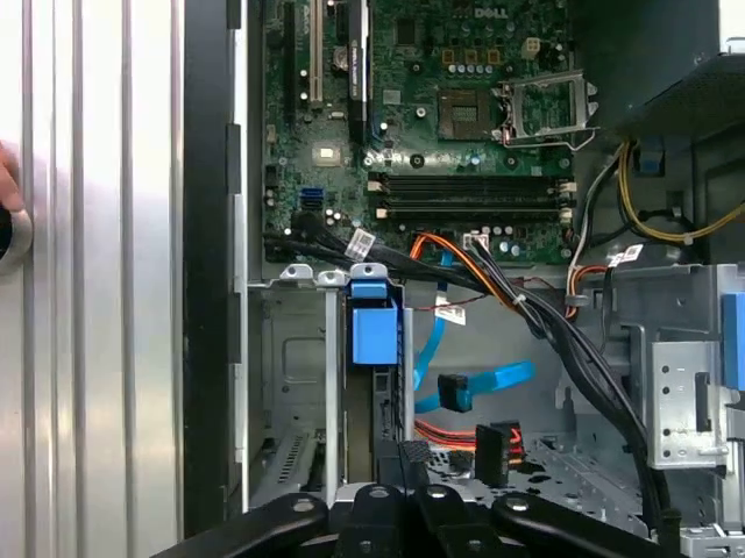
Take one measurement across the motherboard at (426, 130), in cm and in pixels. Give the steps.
Physical span ≈ 24.2 cm
Edges: (265, 129), (575, 132)
Apparent span = √((575 − 265)² + (132 − 129)²) = 310 px
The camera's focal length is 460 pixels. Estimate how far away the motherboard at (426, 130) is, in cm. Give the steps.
Distance = focal length × physical span ÷ apparent span = 460 × 24.2 ÷ 310 = 35.9 cm
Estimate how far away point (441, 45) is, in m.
0.369
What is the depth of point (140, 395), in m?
0.373
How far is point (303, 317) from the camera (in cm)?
37.4
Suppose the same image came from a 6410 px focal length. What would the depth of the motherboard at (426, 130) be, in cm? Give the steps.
Distance = focal length × physical span ÷ apparent span = 6410 × 24.2 ÷ 310 = 500.4 cm
